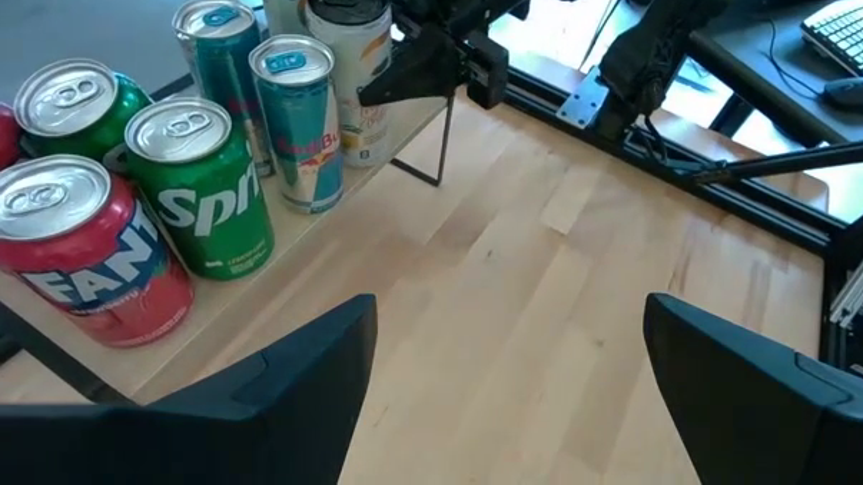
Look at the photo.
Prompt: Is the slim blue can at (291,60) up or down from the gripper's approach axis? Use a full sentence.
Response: In the gripper's frame, pointing straight at the slim blue can at (291,60) requires the gripper to move up.

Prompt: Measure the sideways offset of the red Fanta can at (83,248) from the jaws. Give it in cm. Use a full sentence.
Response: To line the gripper up with the red Fanta can at (83,248), it needs to move 19.4 centimetres left.

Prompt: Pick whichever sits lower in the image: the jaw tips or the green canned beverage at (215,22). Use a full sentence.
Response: In the image, the jaw tips appear lower than the green canned beverage at (215,22).

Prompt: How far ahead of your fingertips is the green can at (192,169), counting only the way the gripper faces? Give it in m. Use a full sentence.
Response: Looking down the gripper's axis, the fingertips are behind the green can at (192,169) by 0.155 metres.

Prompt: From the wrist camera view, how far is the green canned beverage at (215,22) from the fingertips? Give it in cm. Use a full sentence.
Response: From the fingertips, the distance to the green canned beverage at (215,22) comes to 31.5 centimetres.

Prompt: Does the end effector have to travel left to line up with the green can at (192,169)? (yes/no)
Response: Yes

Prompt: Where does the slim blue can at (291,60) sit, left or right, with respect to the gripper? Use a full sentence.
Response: To reach the slim blue can at (291,60), the hand has to go left.

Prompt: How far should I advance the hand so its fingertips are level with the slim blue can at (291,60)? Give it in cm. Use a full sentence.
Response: In the gripper's forward direction, the gap from the tips to the slim blue can at (291,60) measures 21.9 centimetres.

